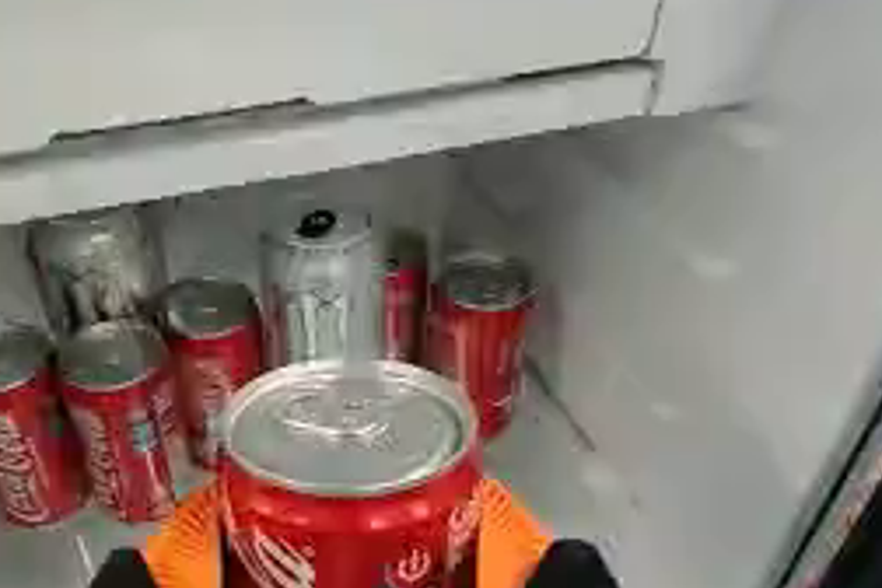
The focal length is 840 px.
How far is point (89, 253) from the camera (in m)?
0.44
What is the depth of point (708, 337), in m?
0.37
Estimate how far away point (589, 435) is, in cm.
48.7
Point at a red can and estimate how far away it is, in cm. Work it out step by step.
Location: (117, 383)
Opposite edges: (77, 431), (176, 411)
Size in the image = √((176 - 77)² + (431 - 411)²) = 101 px
Physical size ≈ 5.0 cm
Depth = focal length × physical size / size in the image = 840 × 5.0 / 101 = 41.6 cm
